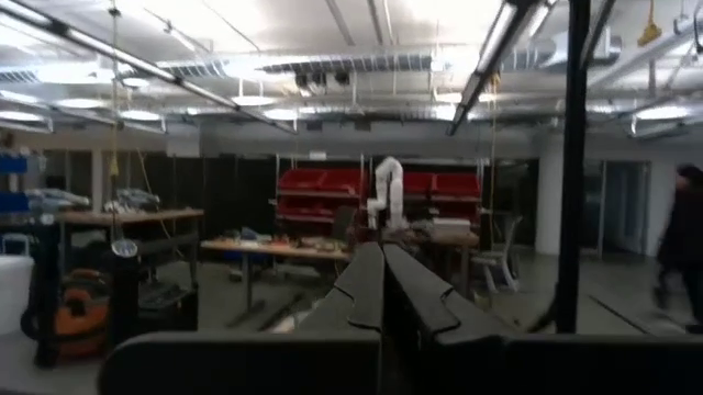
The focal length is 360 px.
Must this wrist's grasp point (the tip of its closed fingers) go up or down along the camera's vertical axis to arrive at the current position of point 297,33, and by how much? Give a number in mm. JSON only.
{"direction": "up", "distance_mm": 1823}

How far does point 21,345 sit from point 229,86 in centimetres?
340.0

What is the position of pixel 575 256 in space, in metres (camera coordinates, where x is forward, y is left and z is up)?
(0.851, -0.534, -0.134)

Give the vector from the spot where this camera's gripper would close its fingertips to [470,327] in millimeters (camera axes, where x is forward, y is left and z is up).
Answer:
(-50, -10, -2)

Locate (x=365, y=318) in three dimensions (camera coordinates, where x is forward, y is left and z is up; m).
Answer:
(0.063, -0.002, -0.021)

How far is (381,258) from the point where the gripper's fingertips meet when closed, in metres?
0.017

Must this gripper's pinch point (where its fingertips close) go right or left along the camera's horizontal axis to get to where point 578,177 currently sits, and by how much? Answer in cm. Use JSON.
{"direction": "right", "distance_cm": 52.4}

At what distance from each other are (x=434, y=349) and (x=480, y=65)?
3213 millimetres

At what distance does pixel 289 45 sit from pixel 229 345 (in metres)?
4.435

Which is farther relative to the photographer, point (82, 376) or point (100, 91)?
point (100, 91)

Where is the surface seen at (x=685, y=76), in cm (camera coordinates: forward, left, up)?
(384.0, -362.0, 135.7)

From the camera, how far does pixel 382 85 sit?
4.641m

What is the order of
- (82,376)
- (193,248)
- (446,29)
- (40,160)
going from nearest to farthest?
(82,376), (446,29), (193,248), (40,160)

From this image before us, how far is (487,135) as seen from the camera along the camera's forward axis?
5044 millimetres

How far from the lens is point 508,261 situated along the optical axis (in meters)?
3.407

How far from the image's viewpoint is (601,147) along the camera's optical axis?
16.964 feet

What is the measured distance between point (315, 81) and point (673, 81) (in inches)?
163.43

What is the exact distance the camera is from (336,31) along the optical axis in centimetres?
371.5

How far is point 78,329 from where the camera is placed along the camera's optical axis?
2.439 meters

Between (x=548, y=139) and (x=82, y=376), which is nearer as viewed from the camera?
(x=82, y=376)

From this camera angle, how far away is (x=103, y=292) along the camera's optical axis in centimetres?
260.4

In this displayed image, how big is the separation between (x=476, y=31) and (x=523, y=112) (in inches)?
64.59

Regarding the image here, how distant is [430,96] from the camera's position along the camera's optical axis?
462.6cm

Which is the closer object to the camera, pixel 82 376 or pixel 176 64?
pixel 82 376

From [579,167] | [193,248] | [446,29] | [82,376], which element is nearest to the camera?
[579,167]

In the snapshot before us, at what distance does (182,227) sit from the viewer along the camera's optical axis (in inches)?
163.91

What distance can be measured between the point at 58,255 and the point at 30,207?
0.572 metres
